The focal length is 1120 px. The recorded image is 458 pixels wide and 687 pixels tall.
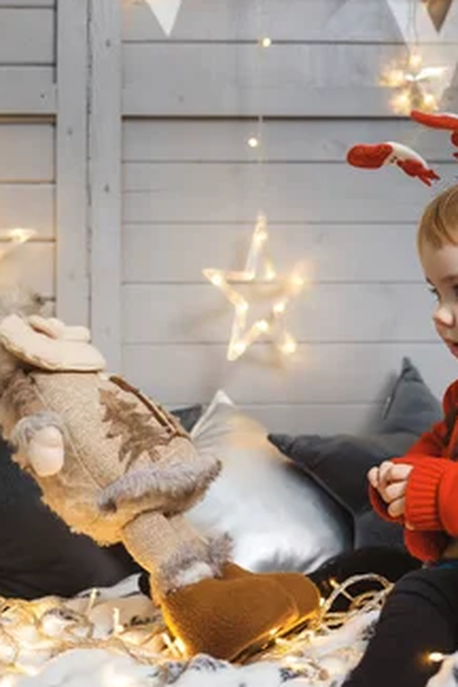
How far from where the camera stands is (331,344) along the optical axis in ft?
6.73

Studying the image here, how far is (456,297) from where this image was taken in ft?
4.13

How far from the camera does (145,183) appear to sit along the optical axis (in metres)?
2.07

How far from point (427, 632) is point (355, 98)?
1.26m

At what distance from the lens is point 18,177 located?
208 centimetres

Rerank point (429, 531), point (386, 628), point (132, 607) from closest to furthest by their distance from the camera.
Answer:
point (386, 628) → point (429, 531) → point (132, 607)

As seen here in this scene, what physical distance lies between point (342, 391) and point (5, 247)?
0.66 metres

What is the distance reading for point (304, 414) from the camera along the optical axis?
2044 mm

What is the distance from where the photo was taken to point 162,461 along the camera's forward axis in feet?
4.14

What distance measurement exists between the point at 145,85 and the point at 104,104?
0.27 feet

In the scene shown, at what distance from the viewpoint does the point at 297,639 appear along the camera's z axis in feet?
4.18

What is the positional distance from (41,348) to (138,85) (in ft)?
3.05

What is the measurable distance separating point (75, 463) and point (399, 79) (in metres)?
1.13

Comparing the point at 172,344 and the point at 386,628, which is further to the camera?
the point at 172,344

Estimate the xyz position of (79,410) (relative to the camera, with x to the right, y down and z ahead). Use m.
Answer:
(-0.16, 0.07, 1.26)

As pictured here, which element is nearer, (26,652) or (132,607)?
(26,652)

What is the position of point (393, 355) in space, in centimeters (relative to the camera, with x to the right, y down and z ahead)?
(30, 2, 205)

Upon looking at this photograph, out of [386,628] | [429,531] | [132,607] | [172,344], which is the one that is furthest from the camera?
[172,344]

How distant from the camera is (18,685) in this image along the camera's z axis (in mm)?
1078

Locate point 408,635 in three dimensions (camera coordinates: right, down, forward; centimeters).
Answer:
(16, 27, 101)

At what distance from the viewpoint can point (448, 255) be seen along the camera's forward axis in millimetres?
1253

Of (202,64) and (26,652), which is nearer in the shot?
(26,652)

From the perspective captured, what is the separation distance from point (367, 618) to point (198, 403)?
82cm
